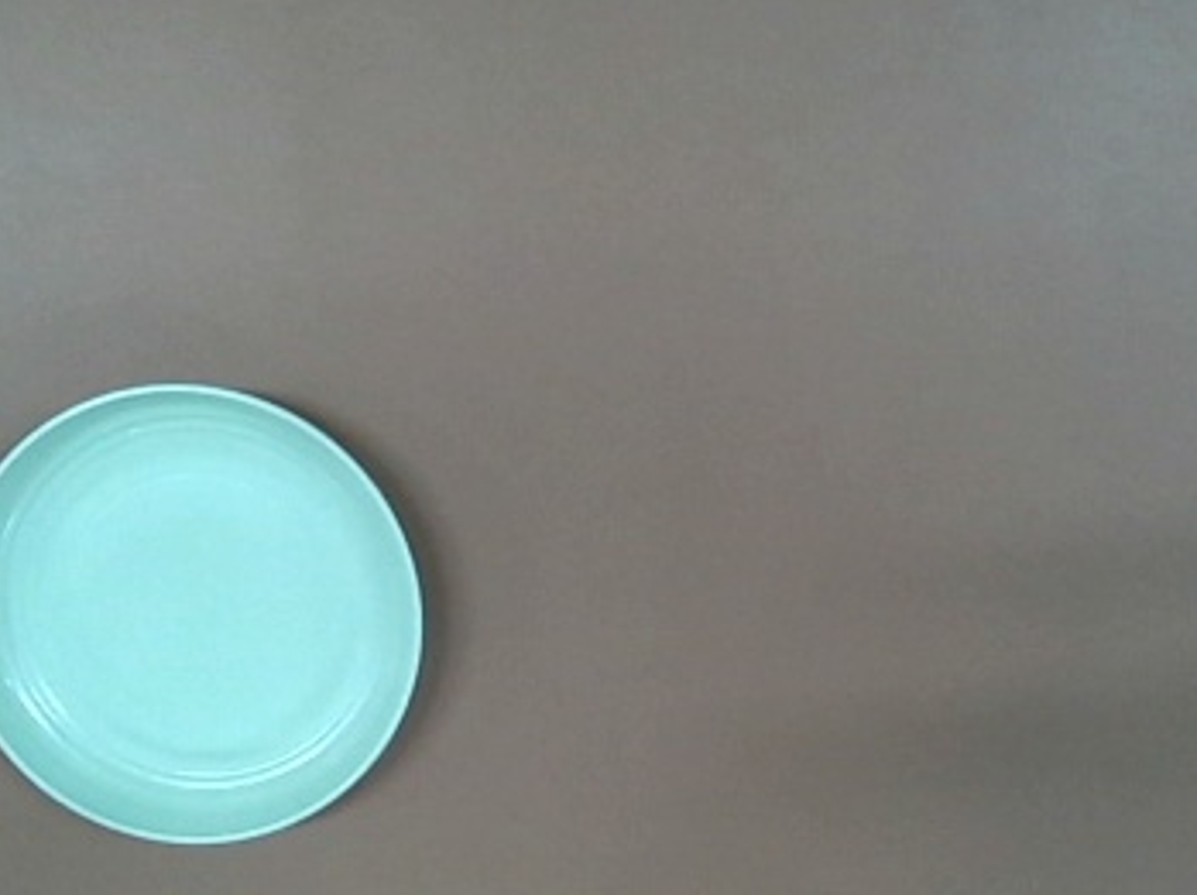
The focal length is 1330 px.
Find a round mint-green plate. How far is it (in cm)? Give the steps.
Pixel: (183, 574)
Endpoints: (185, 385), (185, 841)
Size in pixels = 841 - 385 = 456 px
Physical size ≈ 19.9 cm
Depth = focal length * physical size / size in pixels = 1330 * 19.9 / 456 = 58.0 cm
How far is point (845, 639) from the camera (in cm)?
58.7
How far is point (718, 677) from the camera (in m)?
0.590
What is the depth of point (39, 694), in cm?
58.1
